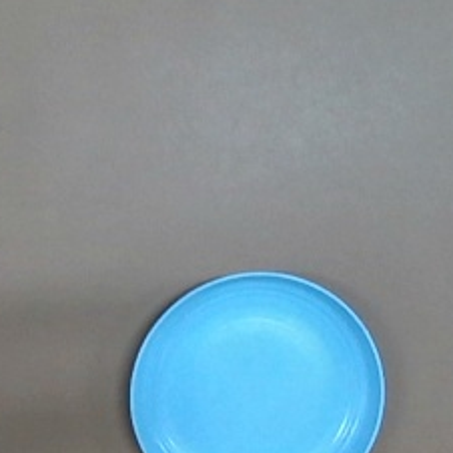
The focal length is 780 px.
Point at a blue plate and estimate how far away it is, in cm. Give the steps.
Position in the image: (257, 379)
Endpoints: (131, 395), (383, 395)
Size in pixels = 383 - 131 = 252 px
Actual size ≈ 19.7 cm
Distance = focal length * actual size / size in pixels = 780 * 19.7 / 252 = 61.0 cm
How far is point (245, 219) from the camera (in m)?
0.602
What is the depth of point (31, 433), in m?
0.629
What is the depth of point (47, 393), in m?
0.624
